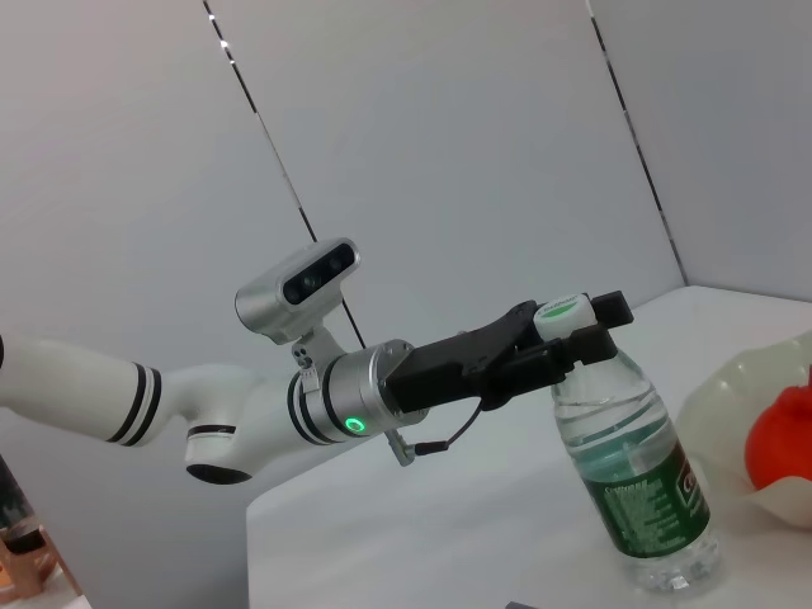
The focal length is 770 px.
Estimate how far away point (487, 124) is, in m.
0.90
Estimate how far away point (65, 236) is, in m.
0.82
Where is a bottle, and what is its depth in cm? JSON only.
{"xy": [613, 421], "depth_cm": 42.3}
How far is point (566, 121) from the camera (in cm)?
91.7
